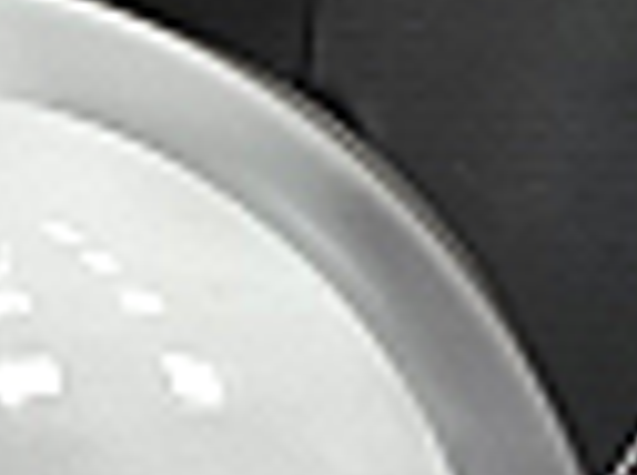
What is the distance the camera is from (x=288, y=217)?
0.125 metres

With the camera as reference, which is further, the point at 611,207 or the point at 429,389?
the point at 611,207

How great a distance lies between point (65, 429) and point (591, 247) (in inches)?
11.56

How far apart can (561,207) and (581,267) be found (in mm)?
29

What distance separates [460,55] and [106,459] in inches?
12.84

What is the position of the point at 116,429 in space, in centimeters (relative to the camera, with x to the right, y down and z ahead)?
(-3.2, 3.0, 14.8)

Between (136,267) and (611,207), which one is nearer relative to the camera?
(136,267)

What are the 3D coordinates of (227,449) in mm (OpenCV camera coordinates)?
(-14, 32, 142)

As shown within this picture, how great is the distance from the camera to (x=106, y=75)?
0.126 meters

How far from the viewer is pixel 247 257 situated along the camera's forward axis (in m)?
0.131

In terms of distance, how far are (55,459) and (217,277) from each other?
0.044 m

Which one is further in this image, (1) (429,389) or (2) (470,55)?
(2) (470,55)

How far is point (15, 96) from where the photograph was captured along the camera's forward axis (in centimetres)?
13.3

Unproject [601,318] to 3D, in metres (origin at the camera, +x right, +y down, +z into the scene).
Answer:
(0.120, 0.034, 0.386)

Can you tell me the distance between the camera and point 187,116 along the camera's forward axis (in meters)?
0.125

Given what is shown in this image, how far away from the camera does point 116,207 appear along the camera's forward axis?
0.136 meters

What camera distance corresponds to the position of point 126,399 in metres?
0.146

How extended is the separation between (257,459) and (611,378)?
10.71 inches

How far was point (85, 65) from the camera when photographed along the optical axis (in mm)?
126

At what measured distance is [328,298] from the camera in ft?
0.416

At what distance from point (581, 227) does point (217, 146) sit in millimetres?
302
